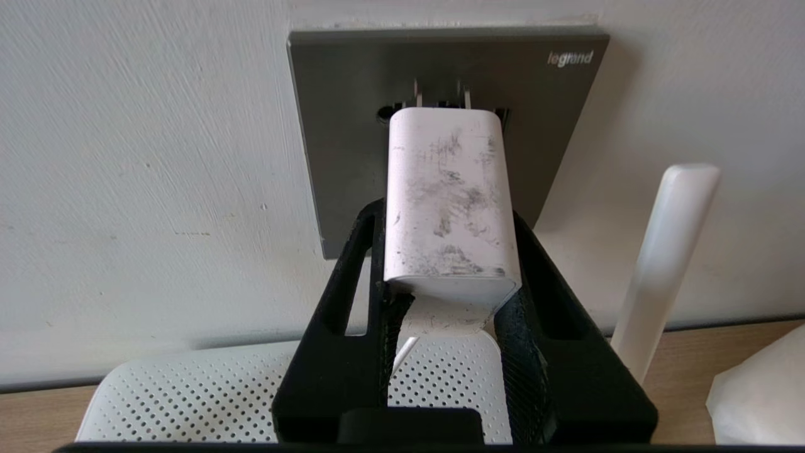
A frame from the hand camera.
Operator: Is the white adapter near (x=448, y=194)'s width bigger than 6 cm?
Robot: no
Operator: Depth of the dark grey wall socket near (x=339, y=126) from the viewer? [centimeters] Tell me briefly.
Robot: 12.5 cm from the camera.
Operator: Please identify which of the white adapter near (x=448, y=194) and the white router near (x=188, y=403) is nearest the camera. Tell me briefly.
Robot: Going with the white adapter.
